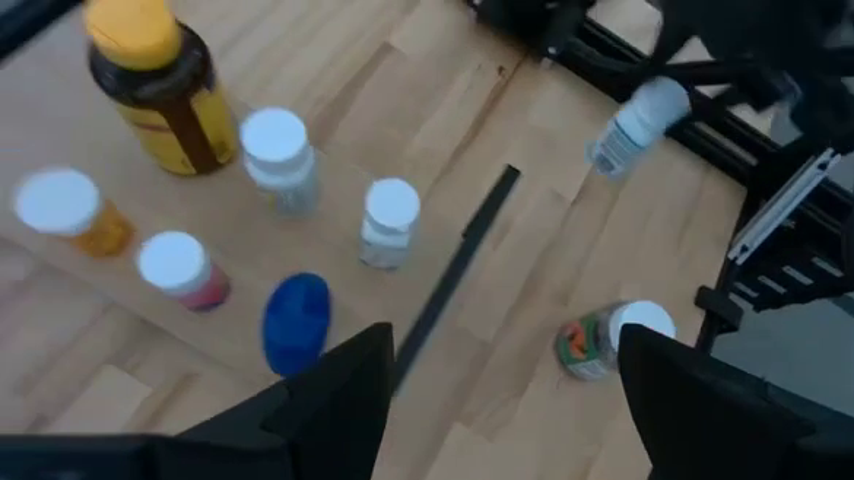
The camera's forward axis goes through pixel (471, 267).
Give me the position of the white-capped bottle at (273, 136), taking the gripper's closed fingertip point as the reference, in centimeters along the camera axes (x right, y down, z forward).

[-14.6, -10.9, 21.4]

